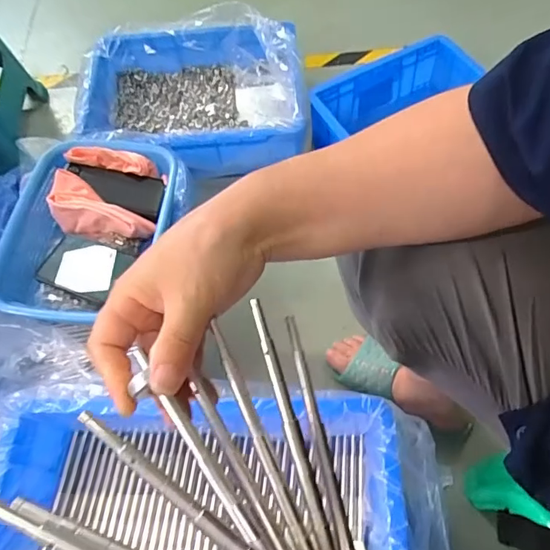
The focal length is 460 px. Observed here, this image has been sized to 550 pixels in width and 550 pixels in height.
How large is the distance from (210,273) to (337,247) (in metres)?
0.09

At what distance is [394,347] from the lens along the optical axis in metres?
0.39

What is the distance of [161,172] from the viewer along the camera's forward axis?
72.8cm

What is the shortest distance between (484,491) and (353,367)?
23.2 cm

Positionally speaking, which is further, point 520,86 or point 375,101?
point 375,101

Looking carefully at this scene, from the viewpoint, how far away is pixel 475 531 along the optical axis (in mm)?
601

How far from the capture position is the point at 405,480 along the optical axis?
445 mm

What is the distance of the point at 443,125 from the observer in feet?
0.91

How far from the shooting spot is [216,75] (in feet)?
3.35

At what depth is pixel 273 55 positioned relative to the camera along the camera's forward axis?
2.967 feet

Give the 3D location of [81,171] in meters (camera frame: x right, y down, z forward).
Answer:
(-0.286, -0.153, 0.710)

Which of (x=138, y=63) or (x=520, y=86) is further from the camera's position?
(x=138, y=63)

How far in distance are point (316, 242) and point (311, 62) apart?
90.7 centimetres

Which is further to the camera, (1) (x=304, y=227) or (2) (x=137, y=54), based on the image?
(2) (x=137, y=54)

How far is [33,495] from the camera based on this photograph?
513 mm

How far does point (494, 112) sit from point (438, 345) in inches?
7.33

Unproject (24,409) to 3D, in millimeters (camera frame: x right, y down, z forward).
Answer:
(-265, 143, 503)

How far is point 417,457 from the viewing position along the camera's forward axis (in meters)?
0.47

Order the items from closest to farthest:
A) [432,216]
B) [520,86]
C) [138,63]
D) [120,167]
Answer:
[520,86] → [432,216] → [120,167] → [138,63]

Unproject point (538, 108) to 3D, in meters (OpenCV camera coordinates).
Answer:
(0.137, -0.086, 0.238)

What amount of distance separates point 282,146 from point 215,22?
0.33 m

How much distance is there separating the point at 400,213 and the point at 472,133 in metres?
0.06

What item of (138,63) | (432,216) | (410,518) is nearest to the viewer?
(432,216)
